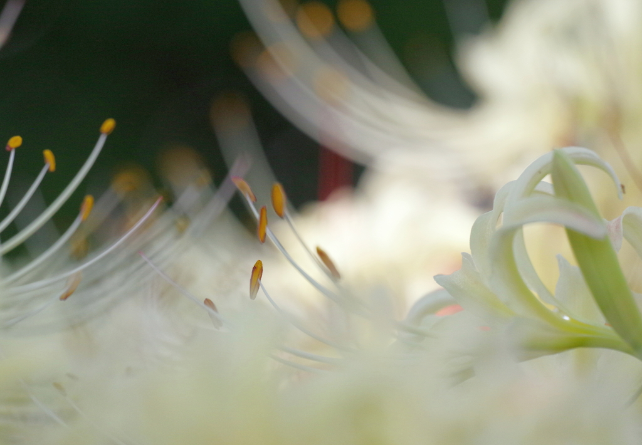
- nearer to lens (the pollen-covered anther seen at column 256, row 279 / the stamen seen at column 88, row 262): The pollen-covered anther.
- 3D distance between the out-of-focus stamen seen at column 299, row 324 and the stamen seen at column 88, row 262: 5 cm.
